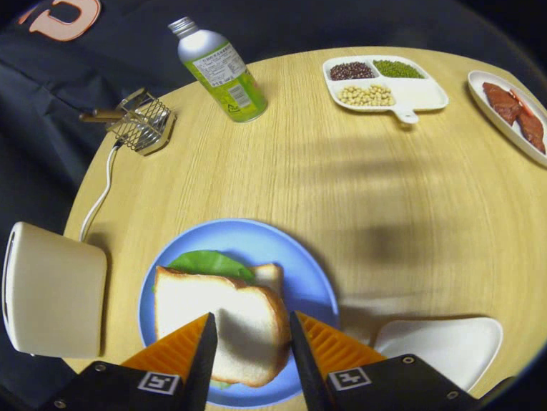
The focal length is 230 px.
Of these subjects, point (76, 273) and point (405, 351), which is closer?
point (405, 351)

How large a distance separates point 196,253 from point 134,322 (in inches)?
6.49

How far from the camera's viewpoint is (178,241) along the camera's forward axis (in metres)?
0.22

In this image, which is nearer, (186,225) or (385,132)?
(385,132)

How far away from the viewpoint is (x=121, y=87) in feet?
2.12

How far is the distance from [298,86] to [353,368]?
1.243 feet

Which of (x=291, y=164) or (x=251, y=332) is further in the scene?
(x=291, y=164)

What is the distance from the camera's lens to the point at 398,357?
0.221 feet

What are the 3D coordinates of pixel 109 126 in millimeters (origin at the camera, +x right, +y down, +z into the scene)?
(-256, -153, 288)

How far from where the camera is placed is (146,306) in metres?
0.20

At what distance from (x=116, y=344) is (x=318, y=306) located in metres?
0.30

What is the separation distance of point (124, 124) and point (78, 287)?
0.982 ft

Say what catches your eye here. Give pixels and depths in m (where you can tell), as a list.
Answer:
- cream toaster (54, 295)
- blue plate (244, 235): 0.212 m
- leafy greens (209, 264): 0.201 m
- small wire rack (139, 122)
- green-labelled bottle (221, 73): 0.228 m

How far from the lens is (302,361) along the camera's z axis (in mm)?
89

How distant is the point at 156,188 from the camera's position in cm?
33.2

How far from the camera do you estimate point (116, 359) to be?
212mm

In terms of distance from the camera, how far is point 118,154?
1.485 ft

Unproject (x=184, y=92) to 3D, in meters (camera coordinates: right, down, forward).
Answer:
(-0.197, -0.308, 0.462)
